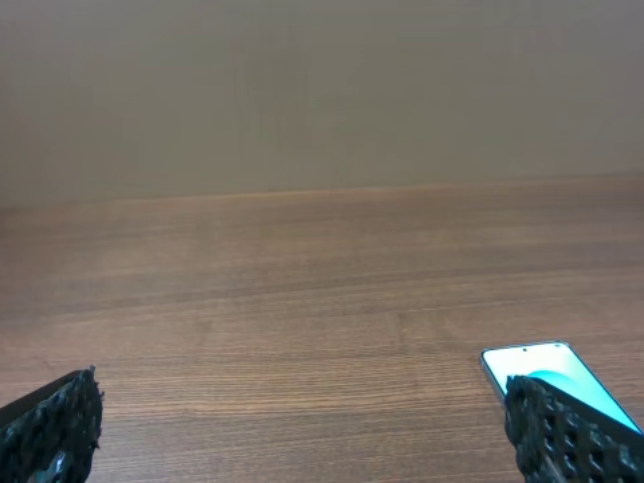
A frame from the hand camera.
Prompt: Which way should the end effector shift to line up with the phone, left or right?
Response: right

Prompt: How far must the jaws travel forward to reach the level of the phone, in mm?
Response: 175

